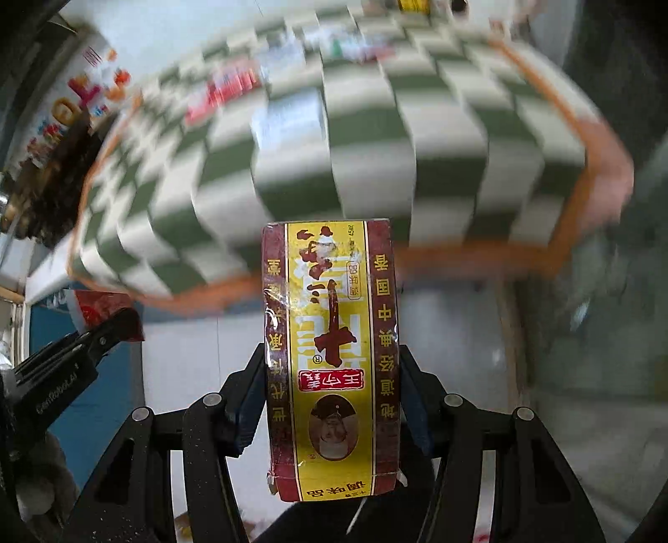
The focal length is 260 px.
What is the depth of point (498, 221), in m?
0.28
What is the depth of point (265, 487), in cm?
83.6
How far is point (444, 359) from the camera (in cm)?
87.3
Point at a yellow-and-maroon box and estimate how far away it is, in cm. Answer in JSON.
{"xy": [328, 276], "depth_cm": 11.0}
